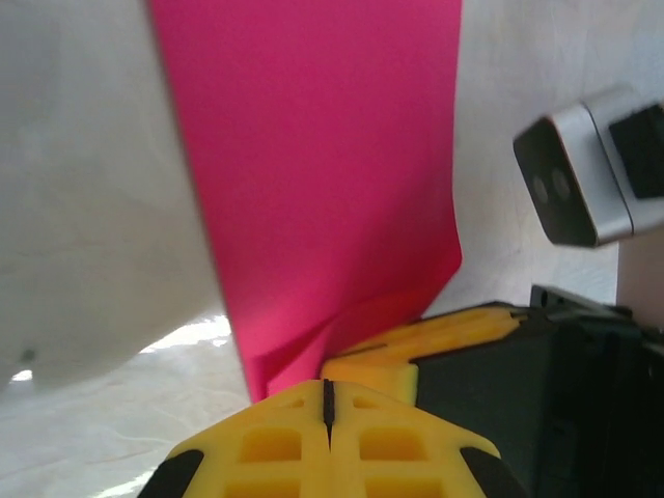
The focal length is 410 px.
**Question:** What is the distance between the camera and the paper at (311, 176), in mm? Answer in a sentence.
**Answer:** From the lens, the paper at (311, 176) is about 110 mm away.

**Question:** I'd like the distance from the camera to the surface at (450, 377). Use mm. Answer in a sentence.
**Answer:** The z-distance from the camera to the surface at (450, 377) is 106 mm.

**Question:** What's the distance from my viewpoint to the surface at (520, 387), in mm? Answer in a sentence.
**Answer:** The range from the camera to the surface at (520, 387) is 104 mm.

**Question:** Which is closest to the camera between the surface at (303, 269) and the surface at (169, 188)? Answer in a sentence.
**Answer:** Between the surface at (303, 269) and the surface at (169, 188), the one more in the foreground is the surface at (169, 188).

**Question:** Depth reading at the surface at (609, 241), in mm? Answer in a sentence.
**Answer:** Looking through the camera, the surface at (609, 241) is about 110 mm away.

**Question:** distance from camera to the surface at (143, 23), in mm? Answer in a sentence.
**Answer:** From where the picture was taken, the surface at (143, 23) is about 75 mm away.

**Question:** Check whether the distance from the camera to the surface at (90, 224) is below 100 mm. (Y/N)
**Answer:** Y.

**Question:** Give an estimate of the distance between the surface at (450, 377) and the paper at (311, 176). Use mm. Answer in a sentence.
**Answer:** The paper at (311, 176) lies at a distance from the surface at (450, 377) of about 64 mm.

